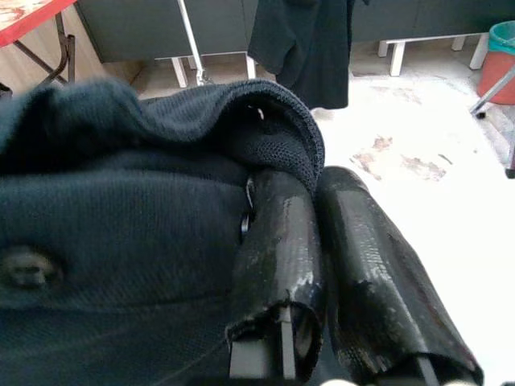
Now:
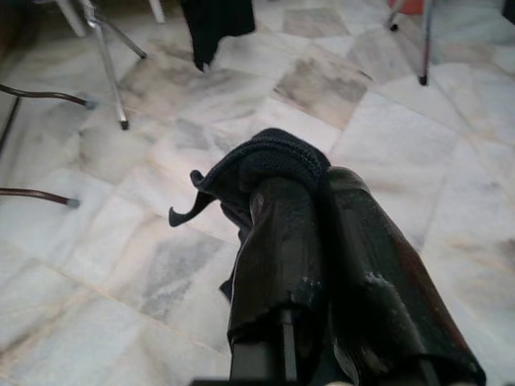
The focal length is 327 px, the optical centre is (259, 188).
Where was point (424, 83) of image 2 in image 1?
[511, 176]
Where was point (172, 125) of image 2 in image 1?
hidden
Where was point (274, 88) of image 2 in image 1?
[350, 158]
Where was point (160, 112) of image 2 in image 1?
hidden
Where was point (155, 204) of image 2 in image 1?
hidden
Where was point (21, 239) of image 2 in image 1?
hidden
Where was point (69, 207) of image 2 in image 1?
hidden
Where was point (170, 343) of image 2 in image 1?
out of view
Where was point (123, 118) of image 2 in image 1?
hidden
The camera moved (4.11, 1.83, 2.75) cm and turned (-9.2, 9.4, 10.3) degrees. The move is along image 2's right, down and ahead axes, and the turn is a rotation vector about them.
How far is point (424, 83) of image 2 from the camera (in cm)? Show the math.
Same point in image 1: (511, 176)
Lens distortion: small
Without the rotation = (511, 176) rotated by (9.2, -9.4, -10.3) degrees = (430, 89)
Shift in x = 430 - 424 = 6 px, too small to triangulate
Estimated depth ~ 114.1 cm
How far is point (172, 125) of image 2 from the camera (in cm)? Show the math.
Same point in image 1: hidden, so can't triangulate
Estimated depth ~ 116.1 cm
